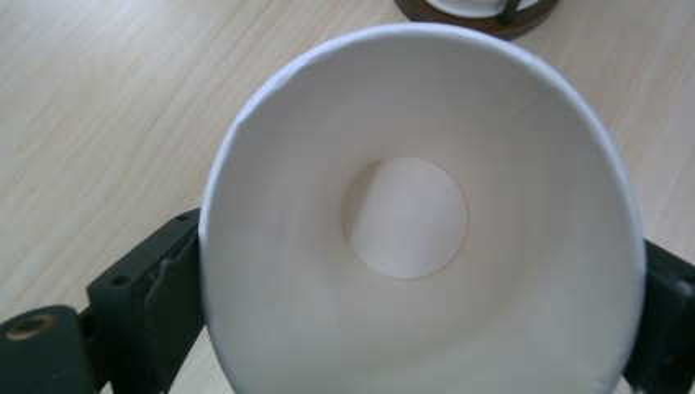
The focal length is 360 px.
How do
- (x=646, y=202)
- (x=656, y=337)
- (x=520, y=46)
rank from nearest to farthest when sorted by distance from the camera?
(x=656, y=337) < (x=646, y=202) < (x=520, y=46)

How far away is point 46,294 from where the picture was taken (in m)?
0.182

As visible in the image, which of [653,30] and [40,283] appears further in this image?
[653,30]

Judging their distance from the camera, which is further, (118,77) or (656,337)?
(118,77)

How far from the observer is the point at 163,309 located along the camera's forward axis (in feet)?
0.203

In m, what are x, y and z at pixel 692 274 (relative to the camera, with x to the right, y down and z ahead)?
(0.060, 0.014, 0.061)

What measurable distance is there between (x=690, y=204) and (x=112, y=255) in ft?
0.987

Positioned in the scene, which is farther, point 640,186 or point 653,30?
point 653,30

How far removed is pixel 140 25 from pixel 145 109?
57 millimetres

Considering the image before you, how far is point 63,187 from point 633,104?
31.9 cm

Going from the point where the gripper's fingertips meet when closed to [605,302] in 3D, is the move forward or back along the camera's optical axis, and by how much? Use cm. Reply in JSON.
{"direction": "back", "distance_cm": 4.5}

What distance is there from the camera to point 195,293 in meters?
0.072

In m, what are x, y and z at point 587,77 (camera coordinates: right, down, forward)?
(0.137, -0.067, 0.199)

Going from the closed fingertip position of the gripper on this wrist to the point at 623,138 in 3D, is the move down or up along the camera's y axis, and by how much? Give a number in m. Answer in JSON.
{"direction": "up", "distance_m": 0.038}

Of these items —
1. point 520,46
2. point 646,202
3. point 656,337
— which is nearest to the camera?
point 656,337

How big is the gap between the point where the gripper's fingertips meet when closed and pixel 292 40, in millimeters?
145

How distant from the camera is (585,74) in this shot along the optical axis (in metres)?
0.199

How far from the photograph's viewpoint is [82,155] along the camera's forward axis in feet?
0.652

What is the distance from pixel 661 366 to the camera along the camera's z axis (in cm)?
6.1

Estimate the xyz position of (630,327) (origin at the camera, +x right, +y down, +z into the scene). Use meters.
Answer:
(0.051, 0.024, 0.063)

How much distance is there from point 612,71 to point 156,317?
24.8cm

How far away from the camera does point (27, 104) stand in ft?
0.678

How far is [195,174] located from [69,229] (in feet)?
0.241

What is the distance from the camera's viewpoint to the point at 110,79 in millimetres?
208

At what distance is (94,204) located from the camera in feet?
0.632

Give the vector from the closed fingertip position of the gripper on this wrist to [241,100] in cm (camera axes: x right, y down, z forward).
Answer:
(-7.0, -6.1, 9.0)

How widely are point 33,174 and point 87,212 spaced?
0.041 metres
